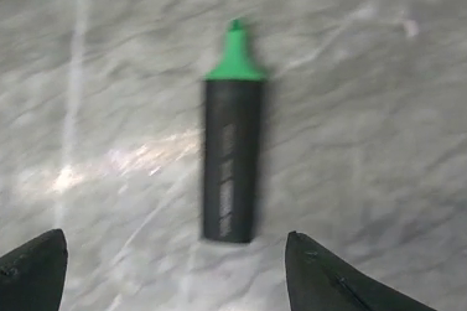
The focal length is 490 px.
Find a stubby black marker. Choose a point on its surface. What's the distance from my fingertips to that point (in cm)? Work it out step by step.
Where the fingertips would meet: pixel (172, 246), depth ≈ 14.9 cm
Stubby black marker: pixel (234, 83), depth ≈ 20.8 cm
Forward = object depth - fingertip depth = 20.8 - 14.9 = 5.9 cm
Right of the fingertips ≈ 2.4 cm
Down from the fingertips ≈ -6.2 cm
Distance = √(forward² + right² + down²) = √(5.9² + 2.4² + (-6.2)²) = 8.9 cm
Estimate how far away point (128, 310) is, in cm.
24.6
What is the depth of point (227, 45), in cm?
21.2
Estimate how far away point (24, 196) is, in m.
0.260
